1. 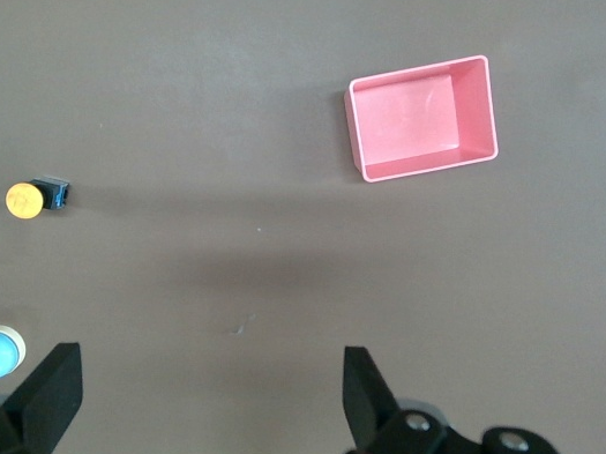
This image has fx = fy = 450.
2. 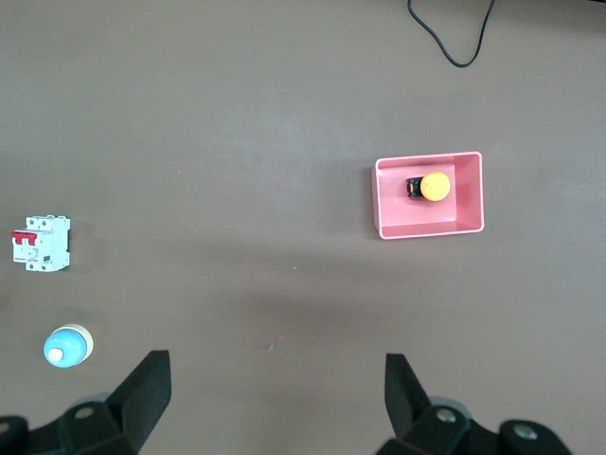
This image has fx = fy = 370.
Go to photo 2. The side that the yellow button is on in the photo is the right.
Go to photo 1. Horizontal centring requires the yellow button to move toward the right.
